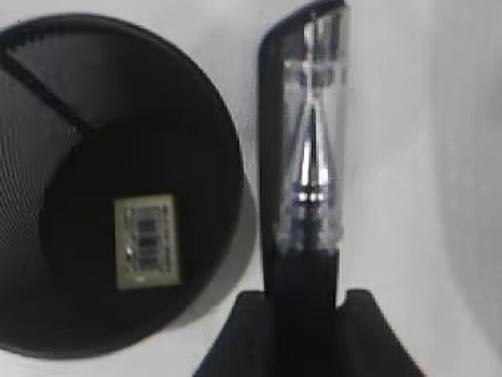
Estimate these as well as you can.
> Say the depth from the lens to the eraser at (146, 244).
Depth: 26.2 centimetres.
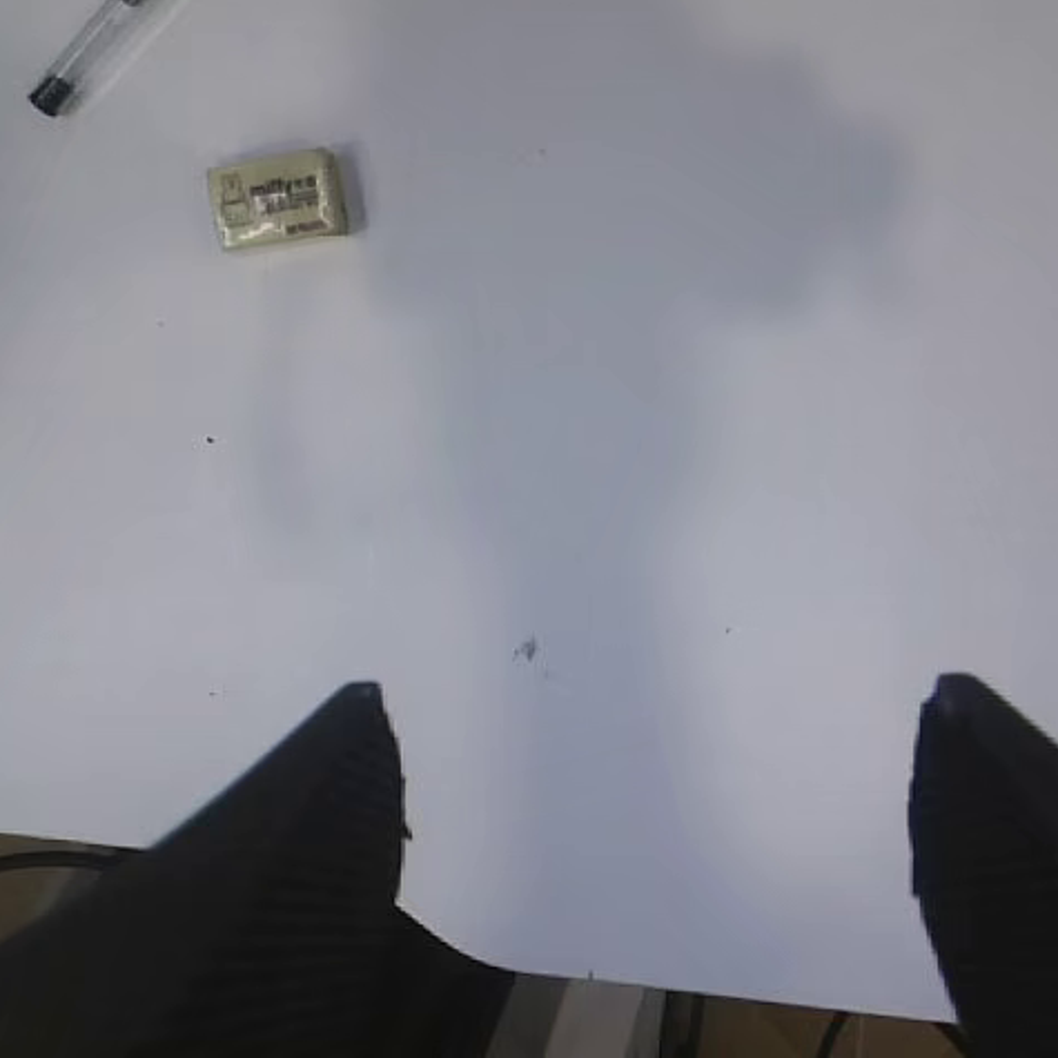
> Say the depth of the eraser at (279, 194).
Depth: 28.8 centimetres.
